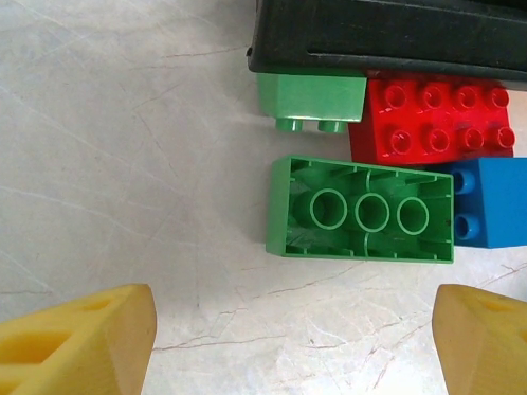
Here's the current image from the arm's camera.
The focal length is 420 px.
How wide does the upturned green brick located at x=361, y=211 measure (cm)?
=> 3.2
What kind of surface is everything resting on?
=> It is a pale grey, marble-like surface with thin veins running through it.
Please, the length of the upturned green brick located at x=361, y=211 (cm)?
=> 6.5
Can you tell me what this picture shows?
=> Green, red and blue toy building bricks lie beside a black object, with yellow gripper fingers at the lower corners.
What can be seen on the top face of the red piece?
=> It has rows of round raised studs.
